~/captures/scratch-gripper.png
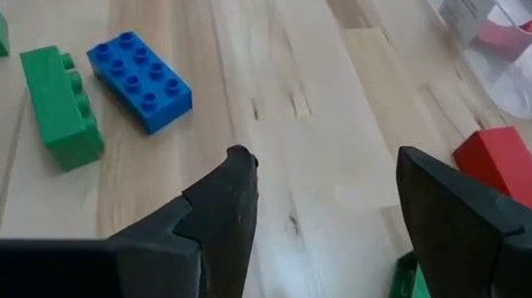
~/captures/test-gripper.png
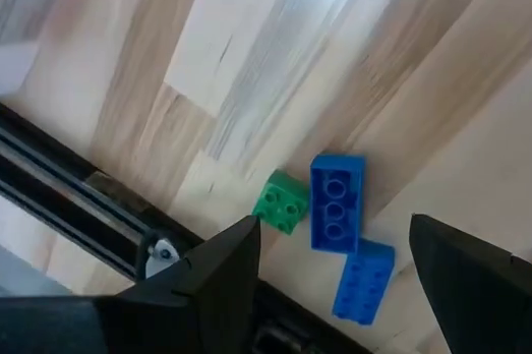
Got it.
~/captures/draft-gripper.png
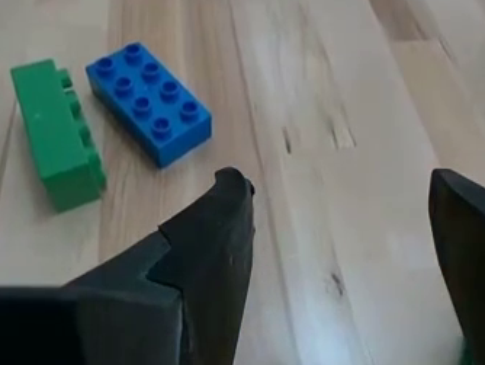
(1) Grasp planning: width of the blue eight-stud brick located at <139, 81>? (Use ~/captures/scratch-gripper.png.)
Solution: 34 mm
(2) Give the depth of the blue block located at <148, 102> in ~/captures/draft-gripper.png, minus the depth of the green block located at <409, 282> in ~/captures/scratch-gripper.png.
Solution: 48 mm
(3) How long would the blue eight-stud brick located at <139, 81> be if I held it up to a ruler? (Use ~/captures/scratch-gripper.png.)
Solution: 65 mm
